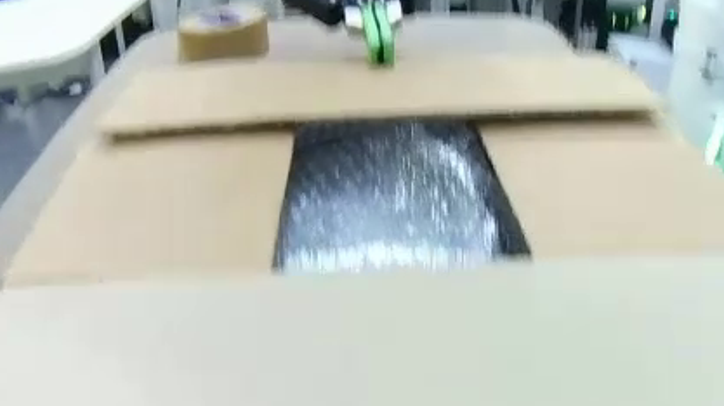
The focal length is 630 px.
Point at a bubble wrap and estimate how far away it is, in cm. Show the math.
Location: (398, 195)
Opposite edges: (285, 197), (504, 191)
Size in pixels = sqrt((504 - 285)^2 + (197 - 191)^2) = 219 px
Physical size ≈ 10.5 cm
Depth = focal length * physical size / size in pixels = 630 * 10.5 / 219 = 30.2 cm
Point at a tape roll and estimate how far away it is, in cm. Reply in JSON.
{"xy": [224, 32], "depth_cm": 67.6}
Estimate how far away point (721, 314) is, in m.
0.187
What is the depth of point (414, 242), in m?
0.277
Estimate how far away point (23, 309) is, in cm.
20.2
